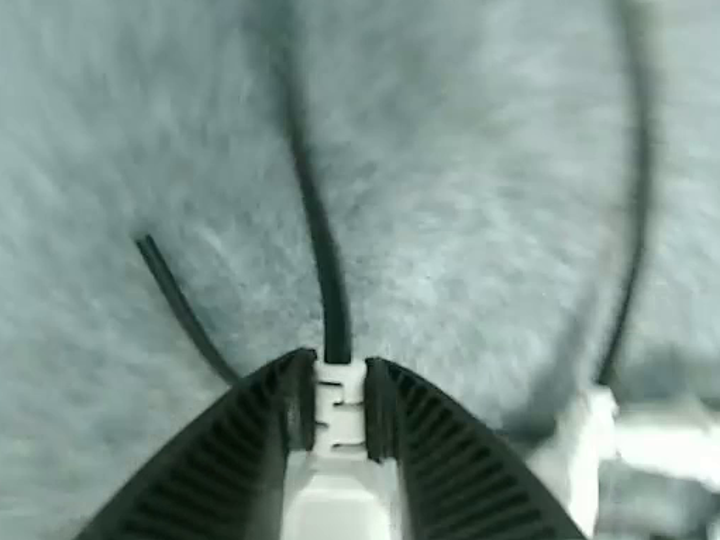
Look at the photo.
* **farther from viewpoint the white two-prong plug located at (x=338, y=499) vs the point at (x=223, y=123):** the point at (x=223, y=123)
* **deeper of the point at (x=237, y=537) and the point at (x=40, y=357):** the point at (x=40, y=357)
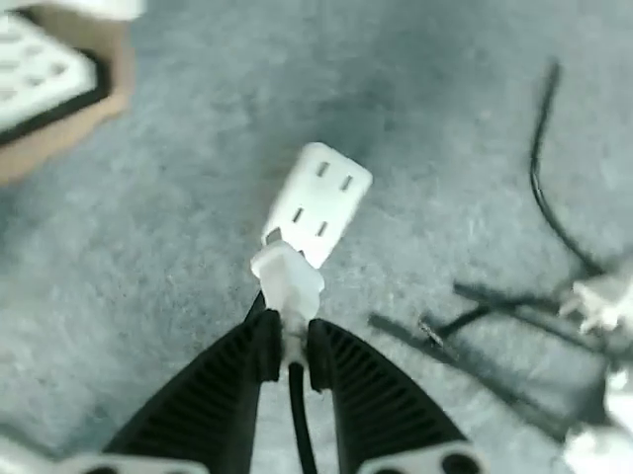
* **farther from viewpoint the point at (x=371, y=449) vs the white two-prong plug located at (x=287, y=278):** the white two-prong plug located at (x=287, y=278)
